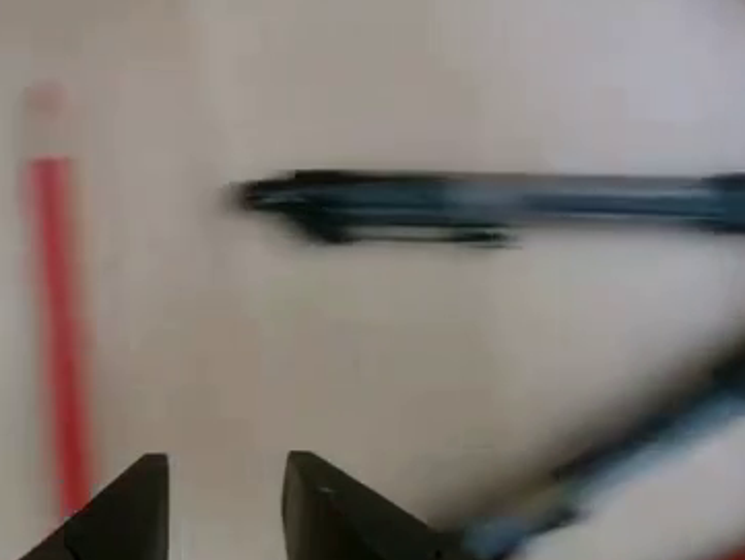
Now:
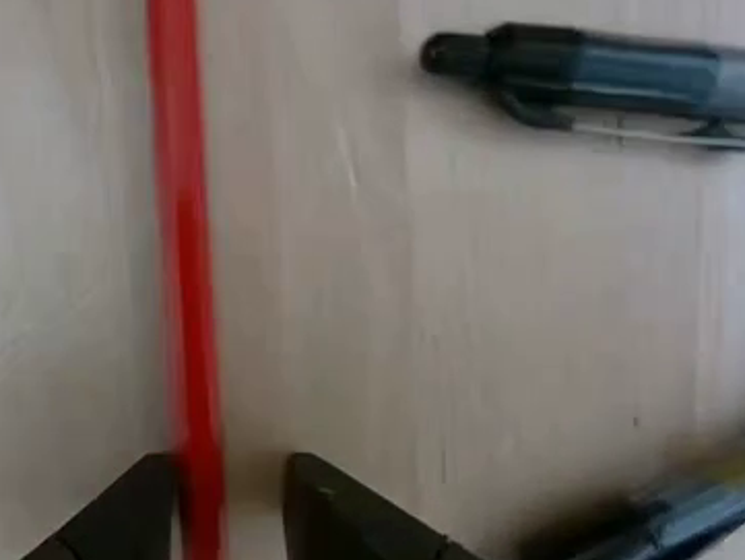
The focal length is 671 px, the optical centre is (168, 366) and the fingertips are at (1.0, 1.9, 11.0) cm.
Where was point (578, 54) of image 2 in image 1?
[350, 190]
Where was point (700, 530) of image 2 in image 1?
[498, 544]
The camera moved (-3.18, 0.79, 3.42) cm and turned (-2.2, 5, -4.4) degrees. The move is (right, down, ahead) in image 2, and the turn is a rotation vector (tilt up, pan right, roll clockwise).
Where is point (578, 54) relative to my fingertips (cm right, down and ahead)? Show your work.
In image 1: (350, 190)
Lens distortion: small
With the camera's turn undone = (350, 190) rotated by (2.2, -5, 4.4) degrees = (304, 178)
Parallax in x = 304 - 578 = -274 px
Pixels from centre = 304 - 168 = 136 px
Depth = (focal length × move right - pixels from centre × move ahead) / parallax = (671 × (-3.18) - 136 × 3.42) / (-274) = (-2133.78 - 465.12) / (-274) = -2598.9 / (-274) = 9.5 cm
Right of the camera = (x - centre x) × depth / focal length = (578 - 168) × 9.5 / 671 = 5.8 cm
Down from the camera = (y - centre y) × depth / focal length = (54 - 366) × 9.5 / 671 = -4.4 cm
From the fingertips = (right, down, depth) - fingertips = (5.8, -4.4, 9.5) - (1.0, 1.9, 11.0) = (4.8, -6.3, -1.5) cm
Between the fingers? no
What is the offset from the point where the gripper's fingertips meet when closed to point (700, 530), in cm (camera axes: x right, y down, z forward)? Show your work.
In image 1: (498, 544)
Lens distortion: small
With the camera's turn undone = (498, 544) rotated by (2.2, -5, 4.4) degrees = (413, 532)
Parallax in x = 413 - 700 = -287 px
Pixels from centre = 413 - 168 = 245 px
Depth = (focal length × move right - pixels from centre × move ahead) / parallax = (671 × (-3.18) - 245 × 3.42) / (-287) = (-2133.78 - 837.9) / (-287) = -2971.68 / (-287) = 10.4 cm
Right of the camera = (x - centre x) × depth / focal length = (700 - 168) × 10.4 / 671 = 8.2 cm
Down from the camera = (y - centre y) × depth / focal length = (530 - 366) × 10.4 / 671 = 2.5 cm
From the fingertips = (right, down, depth) - fingertips = (8.2, 2.5, 10.4) - (1.0, 1.9, 11.0) = (7.2, 0.6, -0.6) cm
Between the fingers? no
